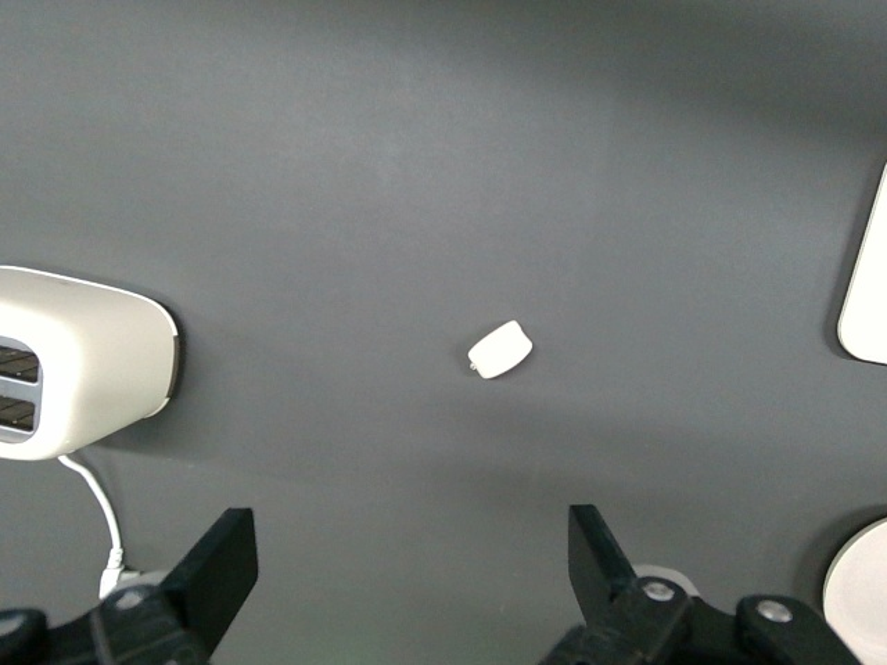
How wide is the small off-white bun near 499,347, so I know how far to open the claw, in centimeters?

Approx. 4.3 centimeters.

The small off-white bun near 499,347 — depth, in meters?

Approx. 0.555 meters.

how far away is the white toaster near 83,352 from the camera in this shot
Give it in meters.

Approx. 0.437 meters.

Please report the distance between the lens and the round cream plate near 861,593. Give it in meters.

Approx. 0.591 meters.

